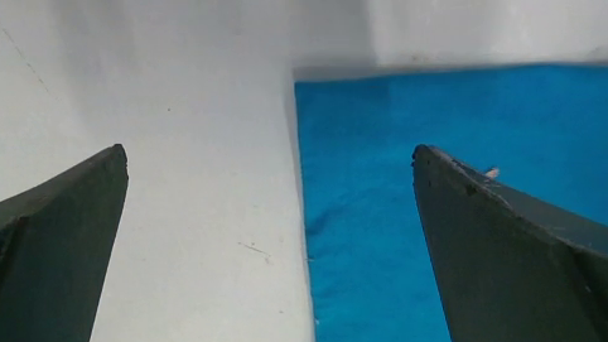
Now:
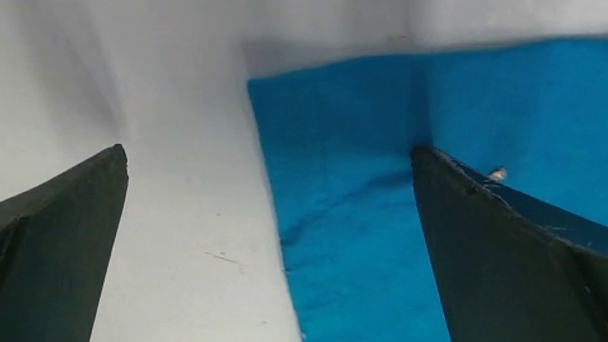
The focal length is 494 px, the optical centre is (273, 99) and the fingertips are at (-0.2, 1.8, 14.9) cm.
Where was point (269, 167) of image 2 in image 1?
[302, 164]
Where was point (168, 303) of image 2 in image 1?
[196, 291]
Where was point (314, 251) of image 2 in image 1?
[334, 241]
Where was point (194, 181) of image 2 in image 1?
[235, 175]
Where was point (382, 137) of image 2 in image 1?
[399, 140]
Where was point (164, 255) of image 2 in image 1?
[199, 244]
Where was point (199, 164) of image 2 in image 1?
[243, 160]
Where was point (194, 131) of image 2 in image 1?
[242, 131]
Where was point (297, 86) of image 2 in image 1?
[331, 92]
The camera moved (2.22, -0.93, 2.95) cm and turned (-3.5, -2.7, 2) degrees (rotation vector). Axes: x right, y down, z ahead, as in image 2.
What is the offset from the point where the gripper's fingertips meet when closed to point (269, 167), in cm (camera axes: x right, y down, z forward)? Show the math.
In image 1: (302, 164)
Lens distortion: small
Corrected for the turn = (302, 164) rotated by (3.5, 2.7, -2) degrees = (327, 132)
Parallax in x = 327 - 269 = 58 px
Pixels from centre = 327 - 273 = 54 px
Depth = (focal length · move right - pixels from centre · move ahead) / parallax = (494 · 2.22 - 54 · 2.95) / 58 = (1096.68 - 159.3) / 58 = 937.38 / 58 = 16.2 cm
Right of the camera = (x - centre x) · depth / focal length = (269 - 273) · 16.2 / 494 = -0.1 cm
Down from the camera = (y - centre y) · depth / focal length = (167 - 99) · 16.2 / 494 = 2.2 cm
From the fingertips = (right, down, depth) - fingertips = (-0.1, 2.2, 16.2) - (-0.2, 1.8, 14.9) = (0.1, 0.4, 1.3) cm
If I closed now, would that point be between the fingertips? maybe
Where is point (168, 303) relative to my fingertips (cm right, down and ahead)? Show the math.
In image 1: (196, 291)
Lens distortion: small
Corrected for the turn = (196, 291) rotated by (3.5, 2.7, -2) degrees = (227, 258)
Parallax in x = 227 - 168 = 59 px
Pixels from centre = 227 - 273 = -46 px
Depth = (focal length · move right - pixels from centre · move ahead) / parallax = (494 · 2.22 - (-46) · 2.95) / 59 = (1096.68 - (-135.7)) / 59 = 1232.38 / 59 = 20.9 cm
Right of the camera = (x - centre x) · depth / focal length = (168 - 273) · 20.9 / 494 = -4.4 cm
Down from the camera = (y - centre y) · depth / focal length = (303 - 99) · 20.9 / 494 = 8.6 cm
From the fingertips = (right, down, depth) - fingertips = (-4.4, 8.6, 20.9) - (-0.2, 1.8, 14.9) = (-4.2, 6.8, 6.0) cm
If I closed now, would that point be between the fingertips? no
